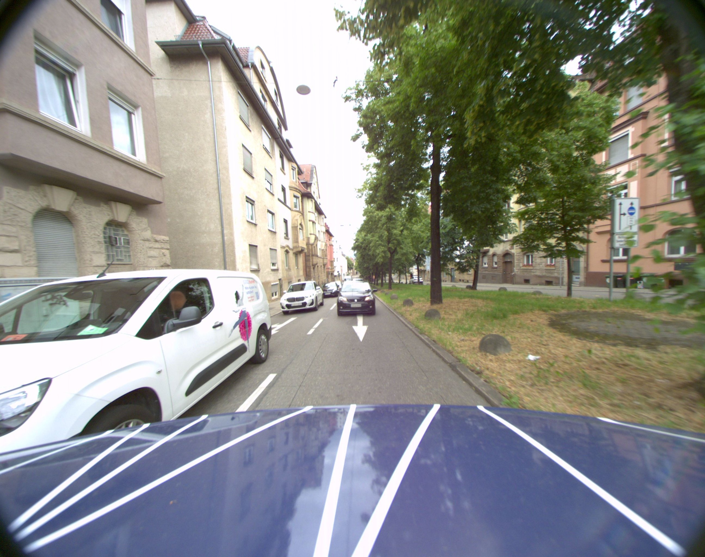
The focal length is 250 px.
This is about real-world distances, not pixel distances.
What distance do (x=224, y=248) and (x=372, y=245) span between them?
12069 mm

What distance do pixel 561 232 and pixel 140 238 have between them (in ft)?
48.5

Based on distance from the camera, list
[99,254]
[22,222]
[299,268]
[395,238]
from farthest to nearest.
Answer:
[299,268] → [395,238] → [99,254] → [22,222]

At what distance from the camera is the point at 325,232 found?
1980 inches

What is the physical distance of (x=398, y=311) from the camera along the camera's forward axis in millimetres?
10669

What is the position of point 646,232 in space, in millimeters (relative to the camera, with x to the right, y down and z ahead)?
(2536, -418, 2148)

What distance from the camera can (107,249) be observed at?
710 centimetres

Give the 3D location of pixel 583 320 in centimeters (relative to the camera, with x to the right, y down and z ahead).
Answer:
(588, 101, 636)

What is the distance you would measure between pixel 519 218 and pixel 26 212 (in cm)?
1499

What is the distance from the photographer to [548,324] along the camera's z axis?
614 centimetres

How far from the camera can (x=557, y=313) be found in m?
6.96

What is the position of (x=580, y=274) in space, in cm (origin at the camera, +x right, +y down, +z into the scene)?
(1876, -56, 2052)

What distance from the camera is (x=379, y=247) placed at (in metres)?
21.5

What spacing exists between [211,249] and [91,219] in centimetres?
820

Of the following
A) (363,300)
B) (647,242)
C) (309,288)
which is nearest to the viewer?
(647,242)

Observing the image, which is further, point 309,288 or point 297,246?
point 297,246

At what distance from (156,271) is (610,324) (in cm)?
1325

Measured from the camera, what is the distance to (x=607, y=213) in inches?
334

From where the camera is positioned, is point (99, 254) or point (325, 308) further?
point (325, 308)

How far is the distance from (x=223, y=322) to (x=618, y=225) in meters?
11.4

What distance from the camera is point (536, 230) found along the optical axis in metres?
9.61

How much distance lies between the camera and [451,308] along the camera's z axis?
942 centimetres

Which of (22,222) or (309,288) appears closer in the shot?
(22,222)
